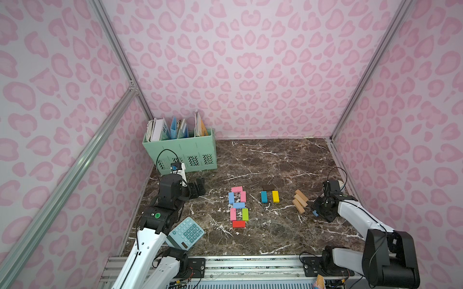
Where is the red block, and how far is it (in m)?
(237, 224), 0.867 m
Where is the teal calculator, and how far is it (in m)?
(185, 235), 0.820 m
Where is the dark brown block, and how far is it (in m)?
(266, 187), 0.993 m
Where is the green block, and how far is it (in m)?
(245, 212), 0.903 m
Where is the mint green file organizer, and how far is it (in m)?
(198, 153), 0.954 m
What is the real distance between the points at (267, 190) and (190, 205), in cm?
41.8
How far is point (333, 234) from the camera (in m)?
0.839
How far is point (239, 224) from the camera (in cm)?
86.3
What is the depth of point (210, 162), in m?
1.030
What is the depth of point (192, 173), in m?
1.064
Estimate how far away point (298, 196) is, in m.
0.948
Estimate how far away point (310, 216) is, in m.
0.893
